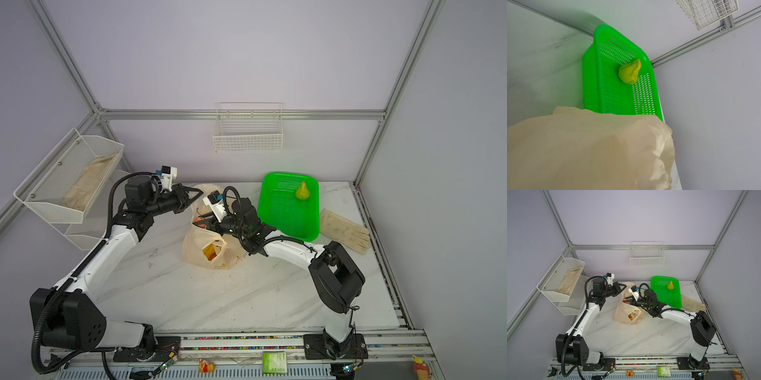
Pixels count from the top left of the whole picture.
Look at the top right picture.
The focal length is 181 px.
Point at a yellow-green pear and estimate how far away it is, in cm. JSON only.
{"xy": [630, 71], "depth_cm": 59.4}
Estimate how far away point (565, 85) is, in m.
0.431
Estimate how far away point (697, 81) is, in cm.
83.8
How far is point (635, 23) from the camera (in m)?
0.607
